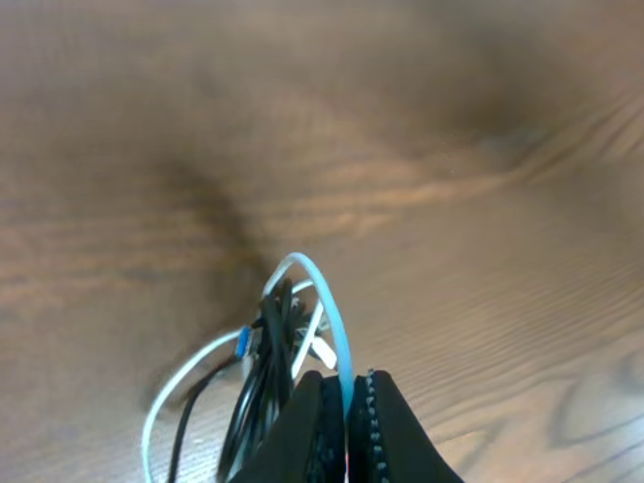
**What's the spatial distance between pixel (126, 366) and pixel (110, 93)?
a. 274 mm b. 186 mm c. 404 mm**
b. 186 mm

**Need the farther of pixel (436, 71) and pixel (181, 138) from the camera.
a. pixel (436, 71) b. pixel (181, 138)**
a. pixel (436, 71)

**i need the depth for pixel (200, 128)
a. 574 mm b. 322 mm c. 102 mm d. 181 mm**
b. 322 mm

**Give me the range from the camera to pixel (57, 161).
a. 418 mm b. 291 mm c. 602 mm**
b. 291 mm

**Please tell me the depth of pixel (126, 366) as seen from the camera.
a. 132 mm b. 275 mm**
b. 275 mm

